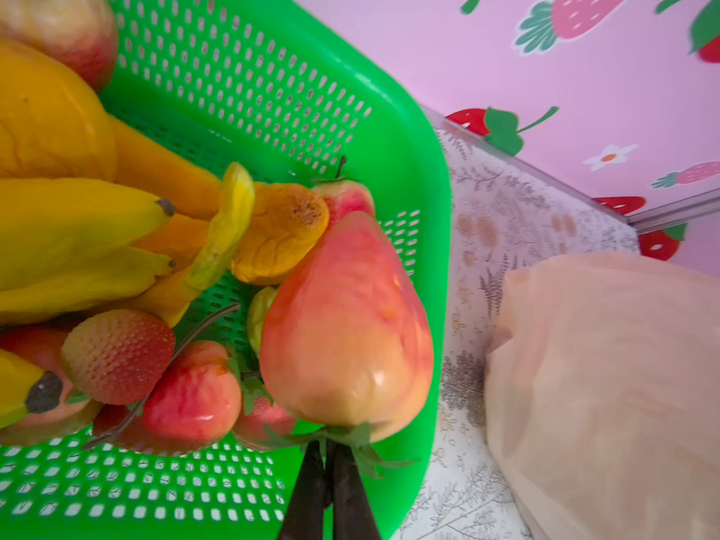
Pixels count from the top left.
1. Give the 3D distance separating the pear-shaped pink-orange fruit at column 344, row 327 and the strawberry at column 116, row 356. Give it in mm.
Approximately 100 millimetres
2. How far is the spot at column 9, row 497 located from the spot at column 527, row 460 (mm)?
Approximately 290 millimetres
3. Estimate how far the spot at column 163, row 321 lies from the spot at column 288, row 39 in the physical scene. Give it in mm.
Approximately 168 millimetres
